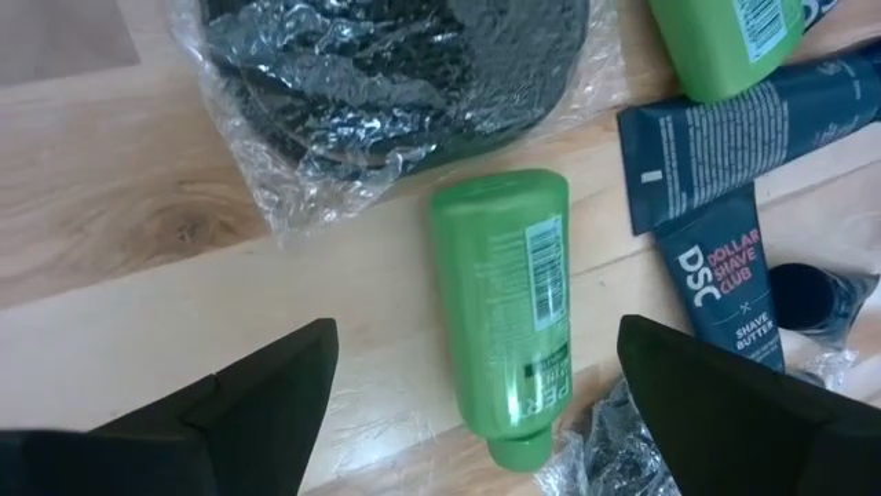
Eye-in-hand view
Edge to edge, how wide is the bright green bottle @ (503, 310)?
Roughly 3.6 cm.

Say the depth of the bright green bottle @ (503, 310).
Roughly 11.8 cm.

